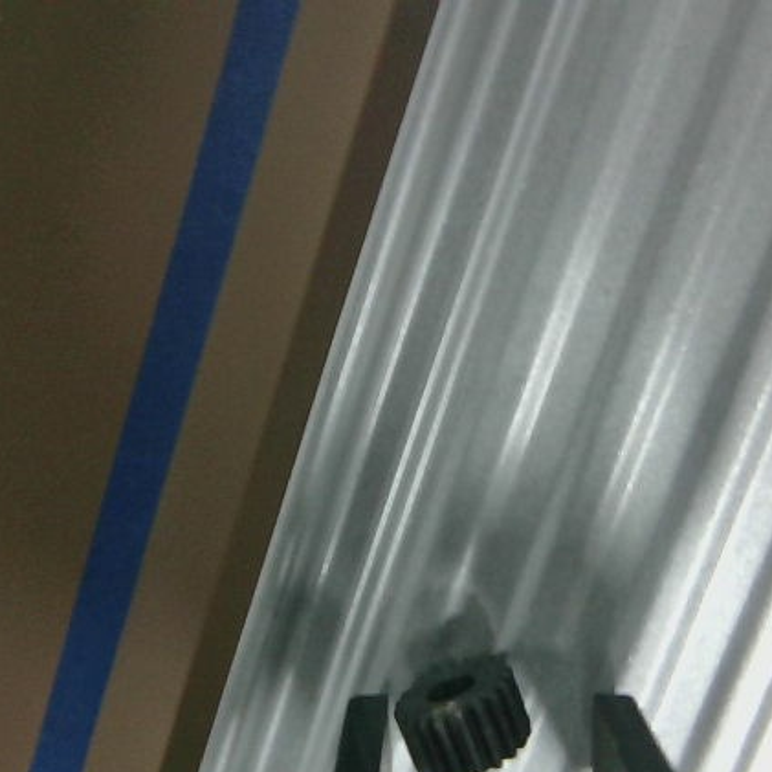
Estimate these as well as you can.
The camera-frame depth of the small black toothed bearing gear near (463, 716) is 14 cm.
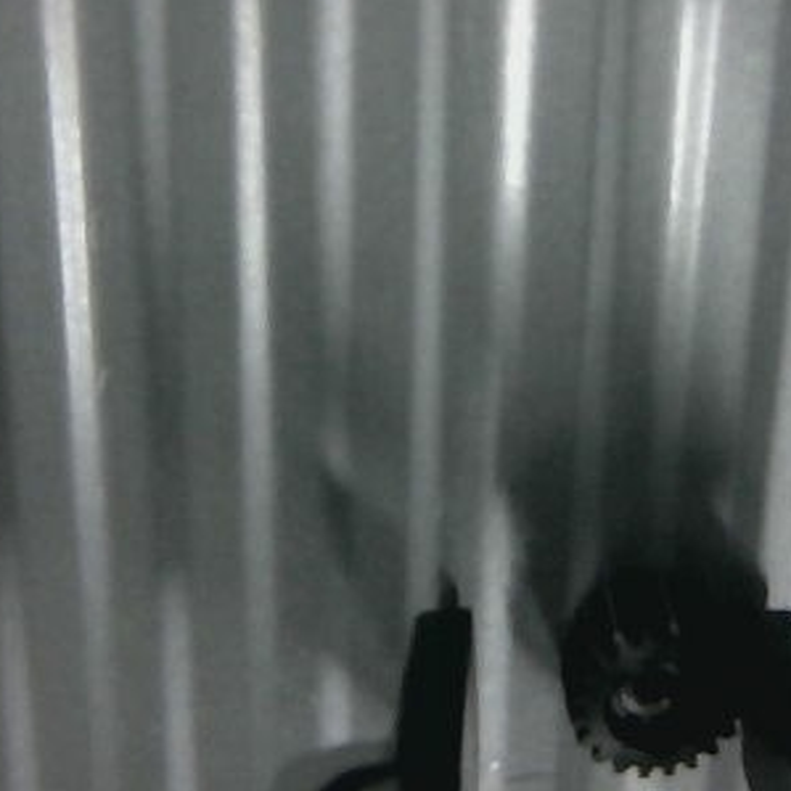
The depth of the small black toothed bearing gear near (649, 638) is 14 cm.
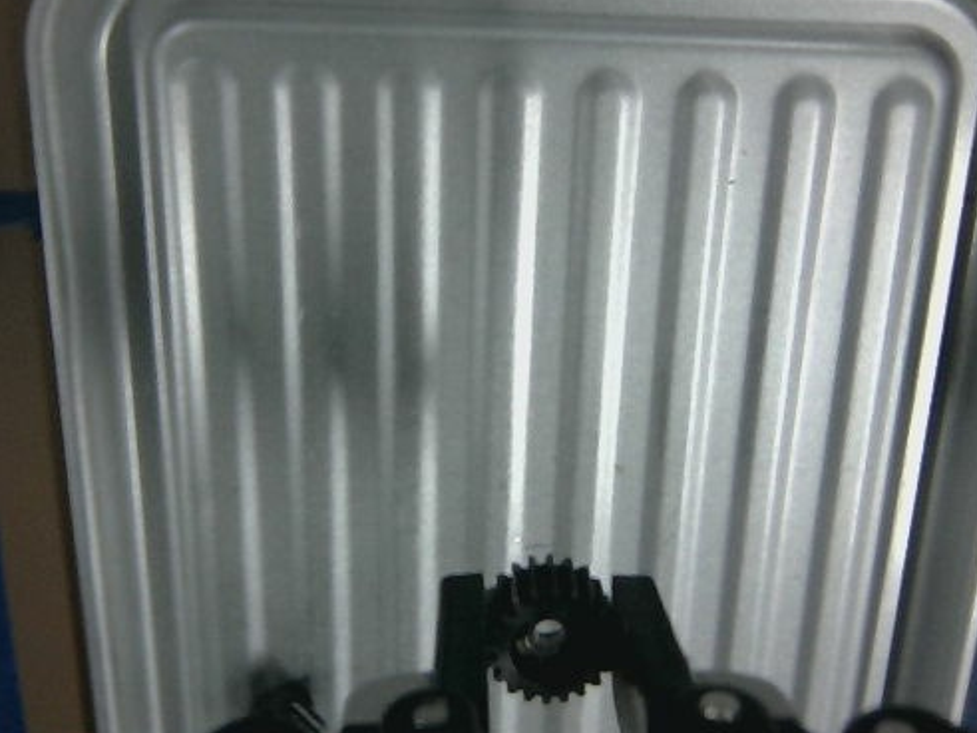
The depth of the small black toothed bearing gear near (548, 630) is 14 cm.
